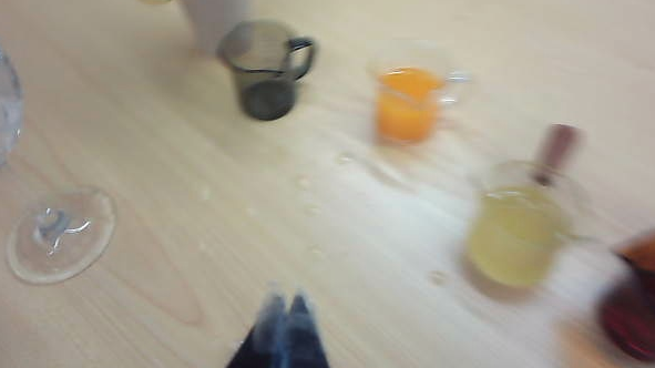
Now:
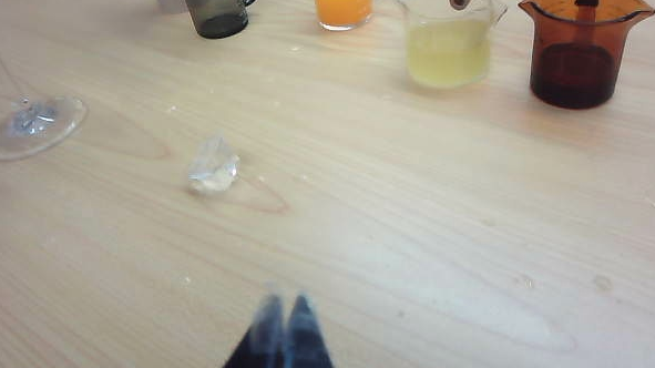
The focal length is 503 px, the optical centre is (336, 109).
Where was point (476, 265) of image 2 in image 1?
out of view
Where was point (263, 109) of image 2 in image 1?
[305, 266]
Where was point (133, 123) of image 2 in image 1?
[165, 254]
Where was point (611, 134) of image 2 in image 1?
out of view
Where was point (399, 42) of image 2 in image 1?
[463, 186]
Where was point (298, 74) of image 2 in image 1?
[347, 214]
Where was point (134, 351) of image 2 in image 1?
out of view
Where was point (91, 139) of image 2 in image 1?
[121, 269]
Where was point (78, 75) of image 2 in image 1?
[107, 150]
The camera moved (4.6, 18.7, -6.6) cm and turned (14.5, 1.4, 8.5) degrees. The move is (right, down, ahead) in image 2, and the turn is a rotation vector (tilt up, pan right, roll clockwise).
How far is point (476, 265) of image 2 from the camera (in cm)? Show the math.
Match in image 1: out of view, so can't triangulate
Depth: about 23.7 cm
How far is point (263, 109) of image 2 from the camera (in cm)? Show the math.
Match in image 1: (305, 266)
Lens distortion: small
With the camera's turn undone = (305, 266) rotated by (-14.5, -1.4, -8.5) degrees = (325, 426)
Disparity in y = 426 - 109 = 317 px
Pixels from centre = 426 - 109 = 317 px
Depth = (focal length * move down - pixels from centre * move ahead) / disparity = (503 * 18.7 - 317 * (-6.6)) / 317 = (9406.1 - (-2092.2)) / 317 = 11498.3 / 317 = 36.3 cm
